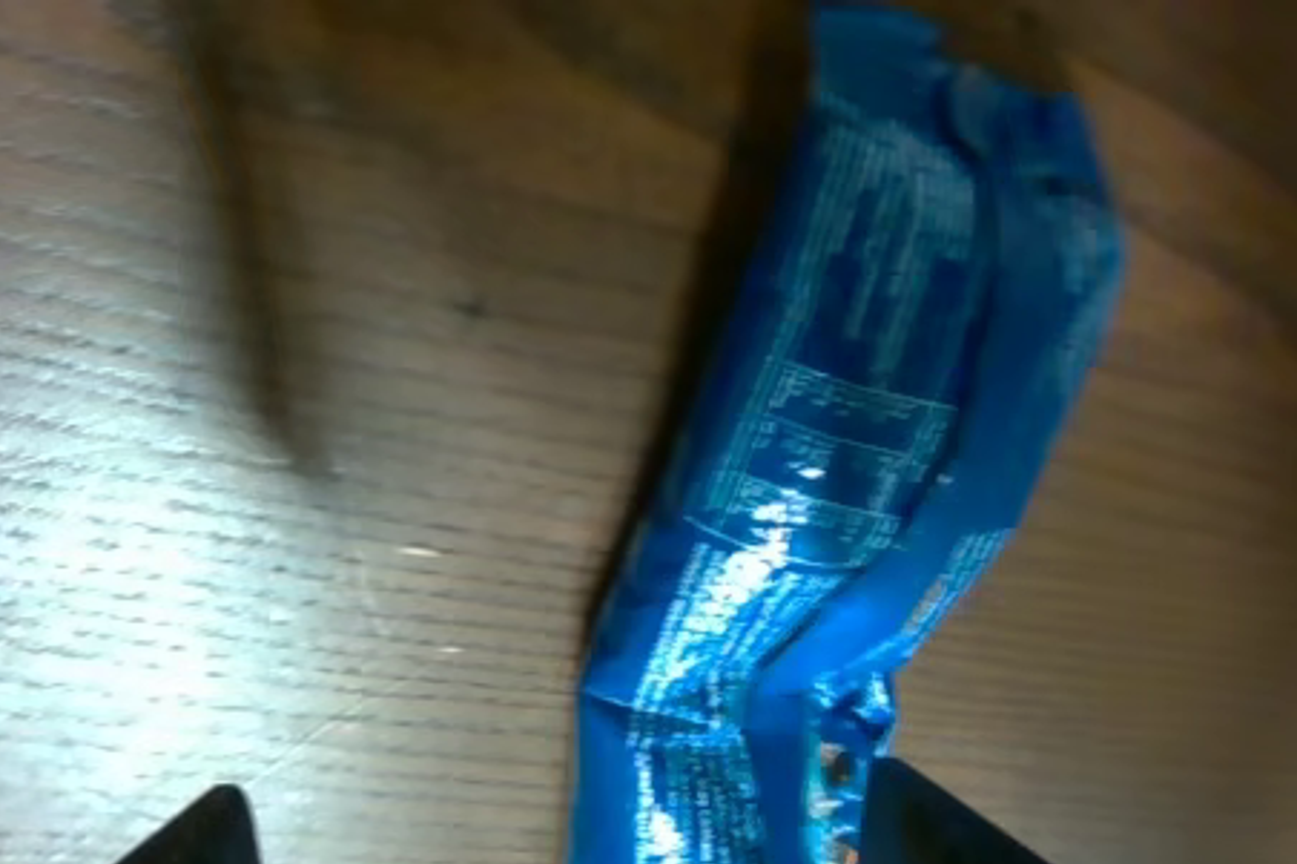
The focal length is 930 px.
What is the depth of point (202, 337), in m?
0.115
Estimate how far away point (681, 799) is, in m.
0.137
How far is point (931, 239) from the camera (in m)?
0.105
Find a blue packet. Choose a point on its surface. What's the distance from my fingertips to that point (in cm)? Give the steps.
Where the fingertips would meet: at (535, 855), depth ~ 9.5 cm
Blue packet: at (919, 325), depth ~ 10.8 cm
Ahead = object depth - fingertip depth = 10.8 - 9.5 = 1.3 cm
Right of the fingertips ~ 4.5 cm
Down from the fingertips ~ -5.7 cm
Straight-line distance = sqrt(ahead**2 + right**2 + down**2) = sqrt(1.3**2 + 4.5**2 + (-5.7)**2) = 7.4 cm
